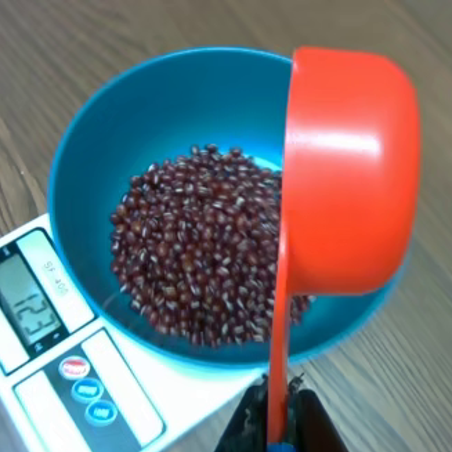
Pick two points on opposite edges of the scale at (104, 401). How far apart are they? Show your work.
True size ~ 15.5 cm
Opposite edges: (13, 231), (168, 446)
Size in the image = sqrt((168 - 13)**2 + (446 - 231)**2) = 265 px
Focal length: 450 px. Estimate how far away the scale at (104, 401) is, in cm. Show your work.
Distance = focal length * true size / size in the image = 450 * 15.5 / 265 = 26.3 cm
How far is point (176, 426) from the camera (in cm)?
24.0
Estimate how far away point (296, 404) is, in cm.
8.3
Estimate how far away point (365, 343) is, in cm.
30.1
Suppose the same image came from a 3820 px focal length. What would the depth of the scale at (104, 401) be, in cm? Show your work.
Distance = focal length * true size / size in the image = 3820 * 15.5 / 265 = 223.4 cm
